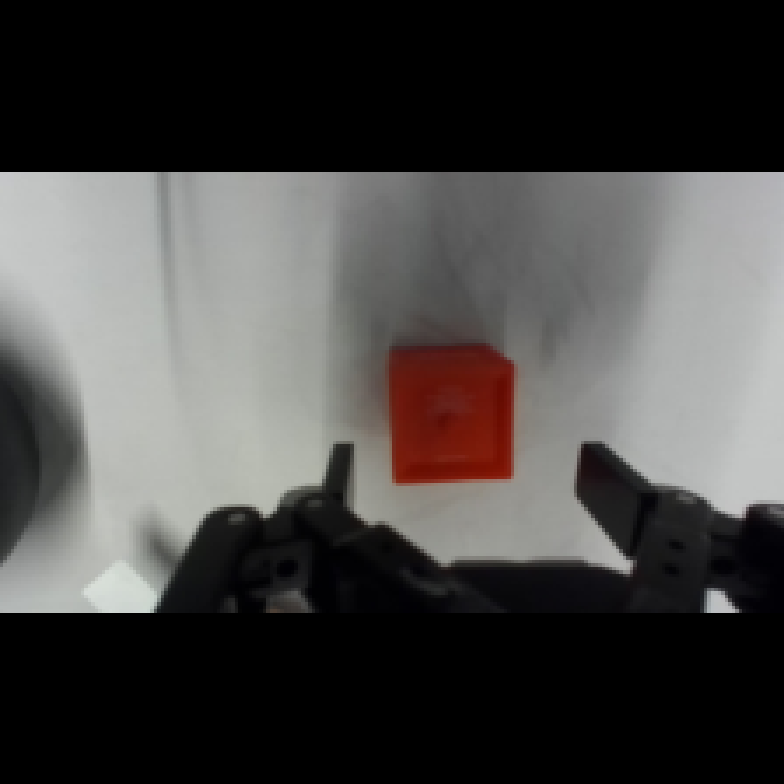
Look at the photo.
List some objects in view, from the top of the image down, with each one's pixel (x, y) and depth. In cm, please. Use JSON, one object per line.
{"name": "red plastic cube", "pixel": [449, 407], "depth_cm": 18.5}
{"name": "black round object", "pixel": [19, 449], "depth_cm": 20.8}

